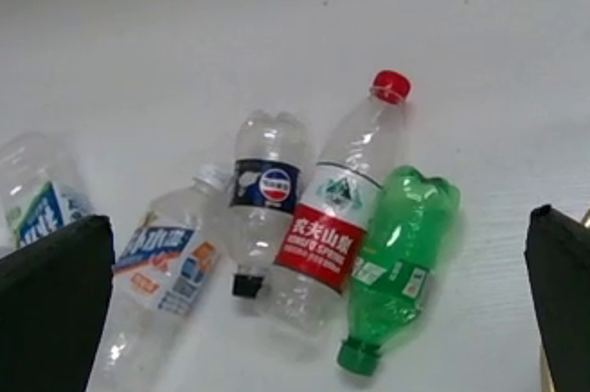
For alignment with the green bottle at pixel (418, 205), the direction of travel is right.
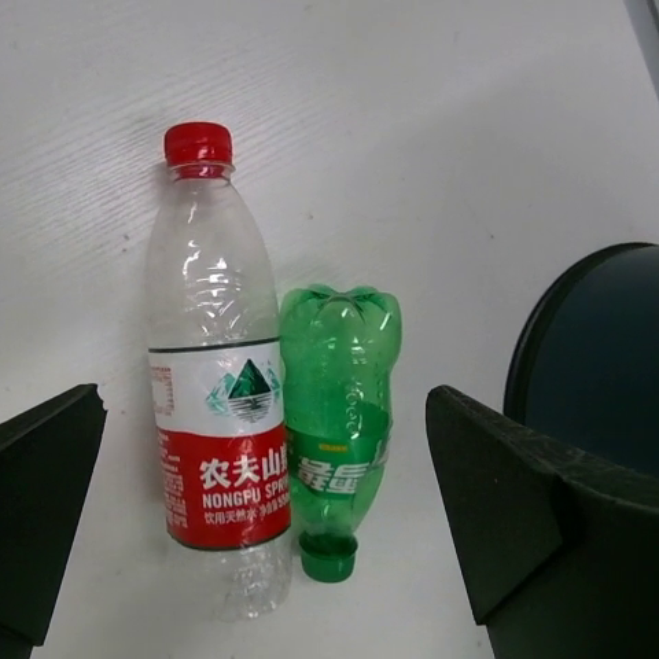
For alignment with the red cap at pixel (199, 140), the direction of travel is left.
